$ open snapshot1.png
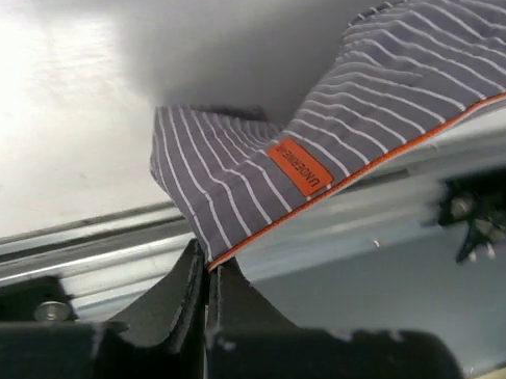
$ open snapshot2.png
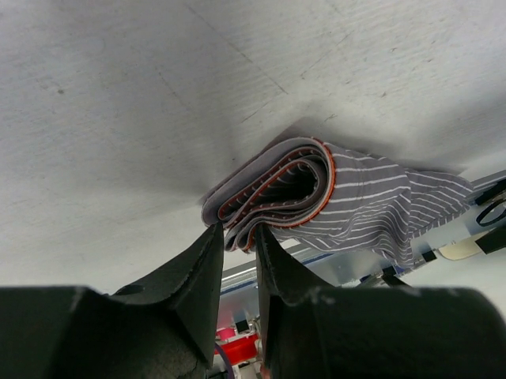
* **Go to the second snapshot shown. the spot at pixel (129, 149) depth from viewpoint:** 11.0 cm
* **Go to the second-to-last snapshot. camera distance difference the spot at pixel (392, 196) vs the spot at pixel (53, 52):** 18.9 cm
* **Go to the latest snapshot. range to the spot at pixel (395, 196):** 19.0 cm
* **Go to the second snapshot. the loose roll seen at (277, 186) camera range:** 14.8 cm
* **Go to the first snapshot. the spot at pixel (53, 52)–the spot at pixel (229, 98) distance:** 12.3 cm
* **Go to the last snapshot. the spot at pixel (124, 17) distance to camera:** 7.1 cm
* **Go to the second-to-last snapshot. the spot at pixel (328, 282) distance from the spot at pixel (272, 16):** 31.5 cm
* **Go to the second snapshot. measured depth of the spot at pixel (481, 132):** 20.6 cm
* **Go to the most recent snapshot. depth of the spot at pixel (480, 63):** 13.4 cm
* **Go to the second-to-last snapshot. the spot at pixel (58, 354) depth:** 3.1 cm
